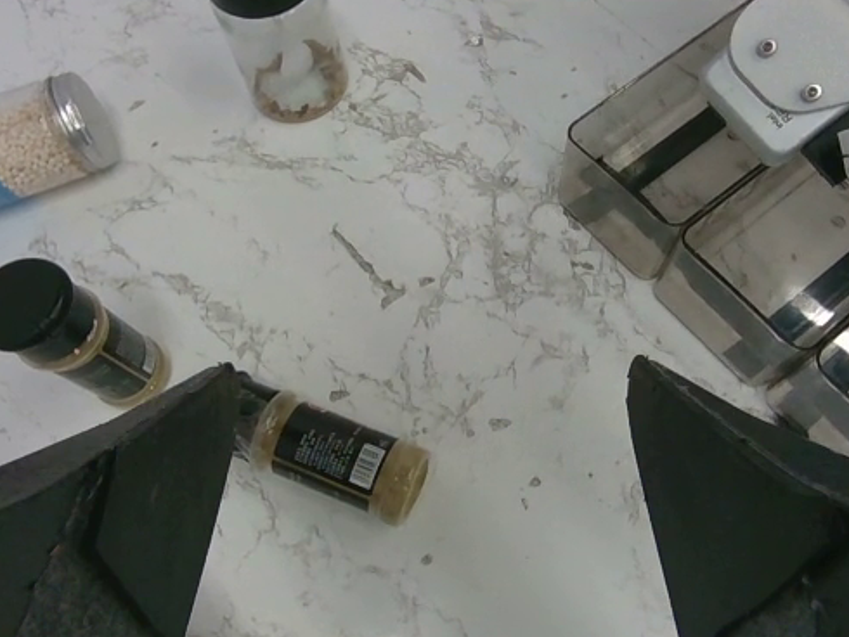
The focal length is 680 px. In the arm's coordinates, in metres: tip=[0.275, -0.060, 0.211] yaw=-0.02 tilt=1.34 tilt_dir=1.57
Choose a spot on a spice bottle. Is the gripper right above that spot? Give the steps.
Spice bottle: pixel (33, 314)
Where the gripper would land: (478, 517)
Error right in the image ~ -0.172 m
Error up in the image ~ 0.066 m
Image right, in the arm's axes = (cos(yaw), sin(yaw)) = (cos(-0.02), sin(-0.02)) = (1.000, -0.020)
Image up, in the arm's axes = (-sin(yaw), cos(yaw)) = (0.020, 1.000)
Move = error right * image right + error up * image up = -0.172 * (1.000, -0.020) + 0.066 * (0.020, 1.000) = (-0.171, 0.069) m
New position = tip + move = (0.275, -0.060) + (-0.171, 0.069) = (0.104, 0.009) m
Length of the move = sqrt((-0.171)**2 + 0.069**2) = 0.184 m
Lined up (within 0.02 m)? 0.184 >= 0.02, so no
